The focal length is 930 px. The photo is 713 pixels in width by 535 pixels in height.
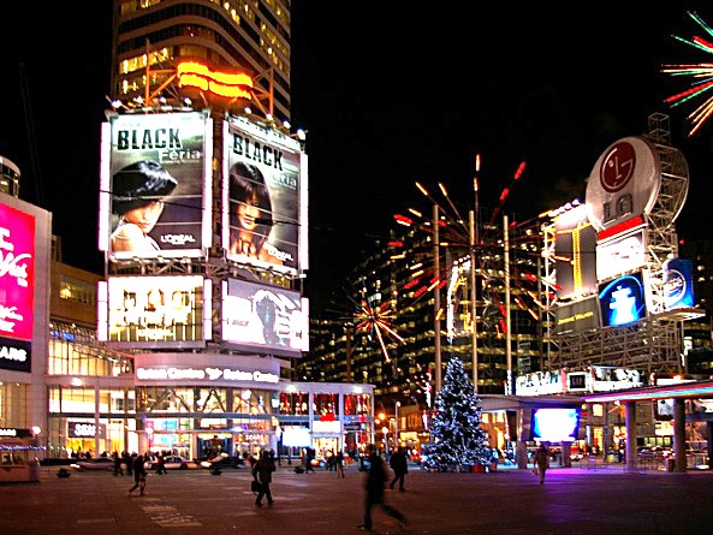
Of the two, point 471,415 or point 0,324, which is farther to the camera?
point 0,324

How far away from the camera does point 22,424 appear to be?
256 feet

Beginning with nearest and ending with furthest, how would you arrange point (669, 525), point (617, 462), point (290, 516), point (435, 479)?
point (669, 525) → point (290, 516) → point (435, 479) → point (617, 462)

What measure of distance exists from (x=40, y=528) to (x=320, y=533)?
6.96 m

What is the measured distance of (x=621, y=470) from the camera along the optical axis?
2077 inches

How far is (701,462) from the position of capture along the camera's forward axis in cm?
5532

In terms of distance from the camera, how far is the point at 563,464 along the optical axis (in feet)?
186

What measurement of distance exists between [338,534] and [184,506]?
399 inches

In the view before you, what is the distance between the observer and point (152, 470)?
64.3m

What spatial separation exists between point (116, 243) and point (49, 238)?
5920 millimetres

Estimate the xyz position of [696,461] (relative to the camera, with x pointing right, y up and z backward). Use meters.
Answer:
(20.42, -11.62, -55.44)

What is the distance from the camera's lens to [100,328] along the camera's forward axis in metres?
79.5

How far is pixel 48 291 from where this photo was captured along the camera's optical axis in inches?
3119

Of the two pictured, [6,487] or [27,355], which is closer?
[6,487]

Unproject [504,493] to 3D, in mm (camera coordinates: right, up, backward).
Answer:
(4888, -7470, -30566)

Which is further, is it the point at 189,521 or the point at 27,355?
the point at 27,355

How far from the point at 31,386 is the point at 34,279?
29.3 ft

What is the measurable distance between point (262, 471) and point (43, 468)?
4833cm

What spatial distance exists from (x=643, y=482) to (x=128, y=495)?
19986 millimetres

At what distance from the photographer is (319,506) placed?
2635 cm

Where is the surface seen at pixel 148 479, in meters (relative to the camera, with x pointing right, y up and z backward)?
(-11.46, -11.66, -51.07)

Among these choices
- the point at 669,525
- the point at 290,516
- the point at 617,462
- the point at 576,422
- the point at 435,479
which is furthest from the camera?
the point at 617,462

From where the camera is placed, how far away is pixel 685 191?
77402 mm
